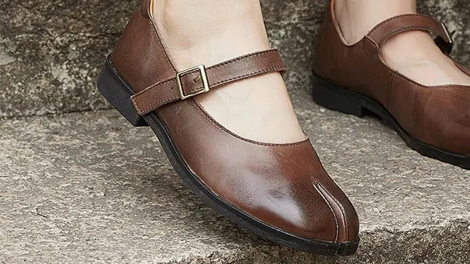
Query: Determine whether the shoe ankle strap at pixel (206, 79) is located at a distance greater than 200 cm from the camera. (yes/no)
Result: no
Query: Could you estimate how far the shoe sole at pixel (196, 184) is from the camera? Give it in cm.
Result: about 104.9 cm
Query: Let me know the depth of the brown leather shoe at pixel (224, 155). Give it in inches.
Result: about 41.0 in
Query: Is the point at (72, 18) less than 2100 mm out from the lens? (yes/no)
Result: yes
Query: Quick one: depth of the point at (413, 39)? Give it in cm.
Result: about 124.2 cm
